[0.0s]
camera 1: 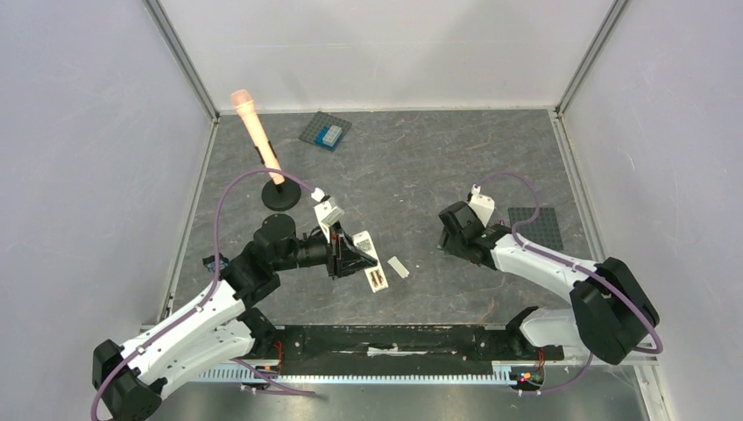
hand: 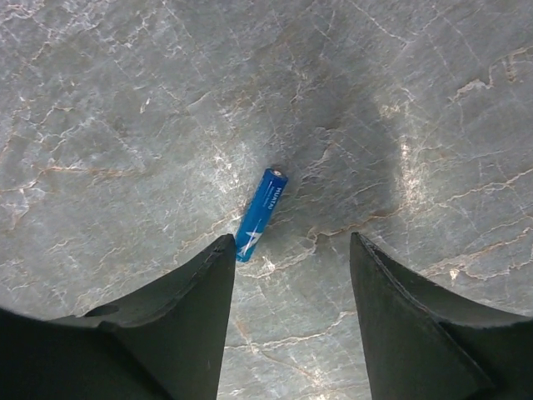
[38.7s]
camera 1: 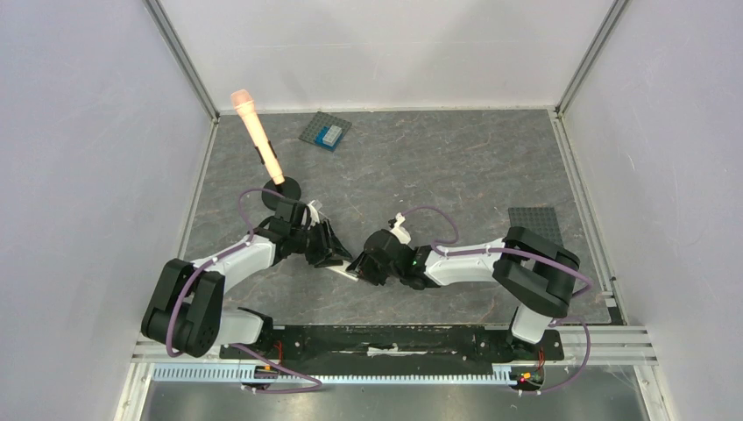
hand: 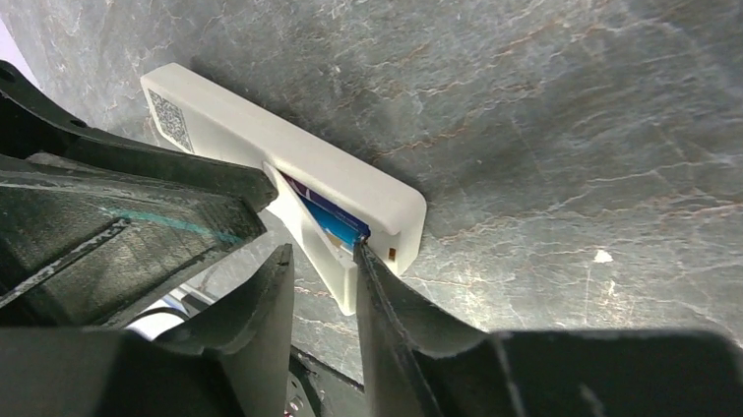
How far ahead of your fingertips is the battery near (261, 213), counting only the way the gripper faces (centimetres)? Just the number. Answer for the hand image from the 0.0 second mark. 1.1
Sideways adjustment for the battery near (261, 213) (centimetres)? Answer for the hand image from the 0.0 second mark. 1.3 to the left
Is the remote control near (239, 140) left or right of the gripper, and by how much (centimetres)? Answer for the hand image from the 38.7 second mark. 3.3 to the left
